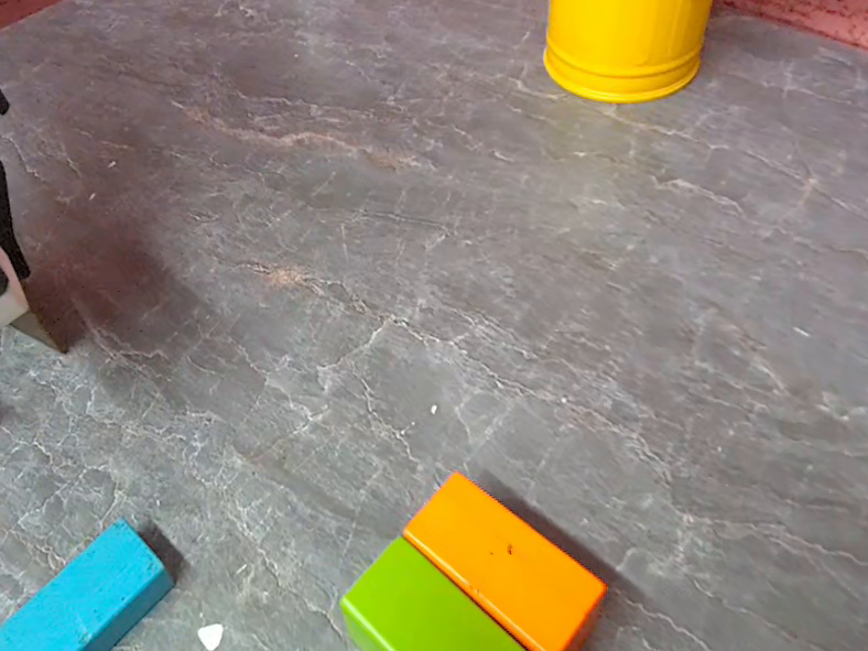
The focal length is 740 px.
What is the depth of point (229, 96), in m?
0.500
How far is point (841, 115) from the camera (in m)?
0.405
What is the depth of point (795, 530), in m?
0.264
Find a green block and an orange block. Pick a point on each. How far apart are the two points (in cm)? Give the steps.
Green block: pixel (427, 636), depth ≈ 22.8 cm
Orange block: pixel (509, 567), depth ≈ 23.8 cm
Offset across the image ≈ 3.2 cm
Depth offset = 23.8 - 22.8 = 1.0 cm
Total distance = sqrt(offset across the image^2 + depth offset^2) = sqrt(3.2^2 + 1.0^2) = 3.4 cm
